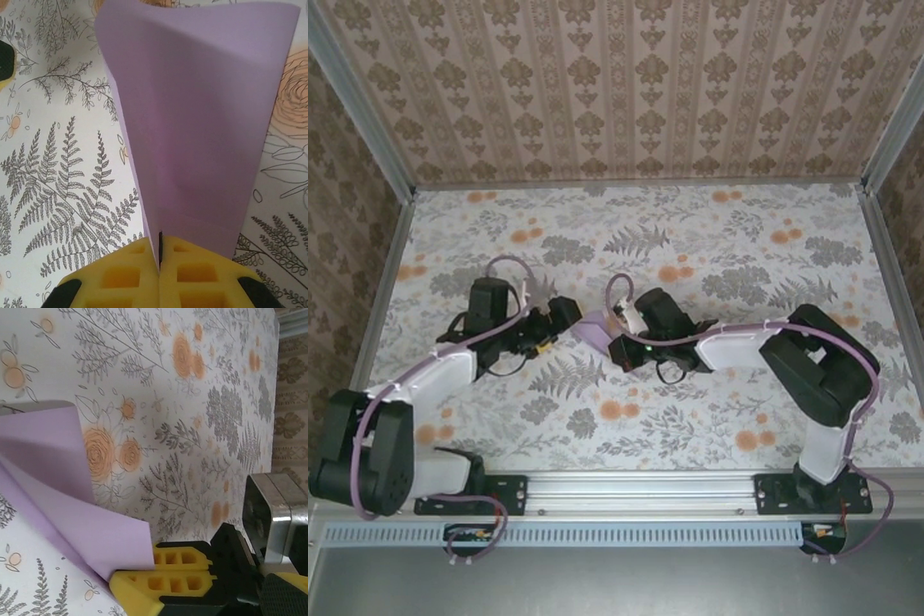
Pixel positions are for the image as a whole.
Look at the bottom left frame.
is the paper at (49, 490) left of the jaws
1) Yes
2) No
1

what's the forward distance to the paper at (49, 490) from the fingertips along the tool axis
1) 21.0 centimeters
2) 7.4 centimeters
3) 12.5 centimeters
2

